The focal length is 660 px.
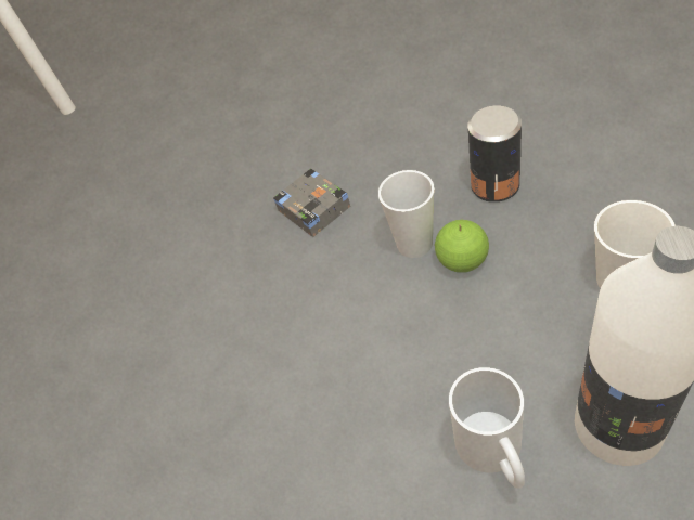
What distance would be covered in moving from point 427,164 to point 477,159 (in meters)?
0.134

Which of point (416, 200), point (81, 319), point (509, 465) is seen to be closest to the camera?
point (509, 465)

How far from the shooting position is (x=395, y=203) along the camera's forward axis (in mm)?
872

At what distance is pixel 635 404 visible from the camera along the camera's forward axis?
579 mm

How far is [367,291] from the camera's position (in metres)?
0.874

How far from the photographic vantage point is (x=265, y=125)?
1.118m

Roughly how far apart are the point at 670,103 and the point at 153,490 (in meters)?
0.874

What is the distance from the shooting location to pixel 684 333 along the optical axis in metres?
0.497

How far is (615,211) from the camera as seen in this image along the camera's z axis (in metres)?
0.771

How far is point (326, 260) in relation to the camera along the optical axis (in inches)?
36.13

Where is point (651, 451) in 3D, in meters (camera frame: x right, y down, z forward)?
(0.297, 0.187, 0.664)

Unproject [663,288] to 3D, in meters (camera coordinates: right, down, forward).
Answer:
(0.226, 0.020, 0.486)

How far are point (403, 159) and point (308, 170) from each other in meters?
0.146

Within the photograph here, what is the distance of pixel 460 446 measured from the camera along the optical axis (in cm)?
69.2

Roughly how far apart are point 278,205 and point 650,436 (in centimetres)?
56.9

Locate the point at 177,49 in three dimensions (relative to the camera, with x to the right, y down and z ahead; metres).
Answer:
(-0.338, -0.420, 1.310)

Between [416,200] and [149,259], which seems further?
[149,259]

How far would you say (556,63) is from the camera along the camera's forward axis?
1.074 metres

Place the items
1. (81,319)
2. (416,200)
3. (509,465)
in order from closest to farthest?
1. (509,465)
2. (416,200)
3. (81,319)

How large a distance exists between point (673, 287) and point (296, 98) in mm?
795

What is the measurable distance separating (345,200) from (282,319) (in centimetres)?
19.9

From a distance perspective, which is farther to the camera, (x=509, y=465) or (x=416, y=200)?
(x=416, y=200)
